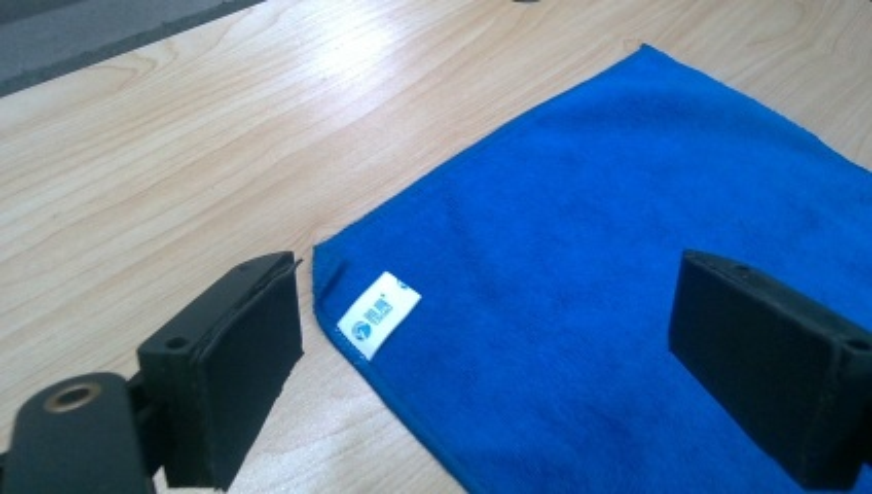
Before I go further, how long is the small white label in centimetres? approx. 3.4 centimetres
I'd like to know the width of the small white label. Measure in centimetres. approx. 2.0 centimetres
Need depth of the small white label from the camera. Measure in centimetres. approx. 19.2 centimetres
